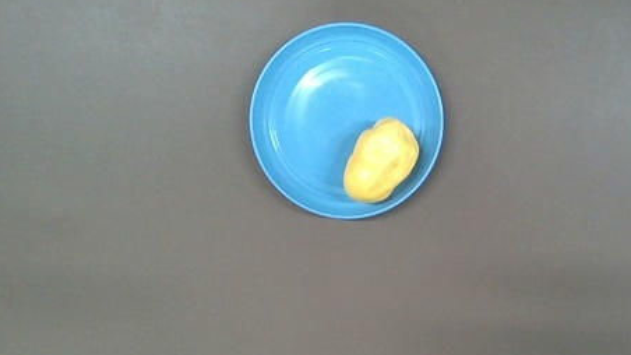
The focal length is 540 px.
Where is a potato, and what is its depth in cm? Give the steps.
Position in the image: (379, 160)
Edge pixels: (348, 194), (409, 129)
Apparent span = sqrt((409 - 348)^2 + (194 - 129)^2) = 89 px
True span: about 9.0 cm
Distance from the camera = focal length * true span / apparent span = 540 * 9.0 / 89 = 54.6 cm
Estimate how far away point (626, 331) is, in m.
0.62
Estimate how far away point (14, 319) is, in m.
0.60
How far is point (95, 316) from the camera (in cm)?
60.1
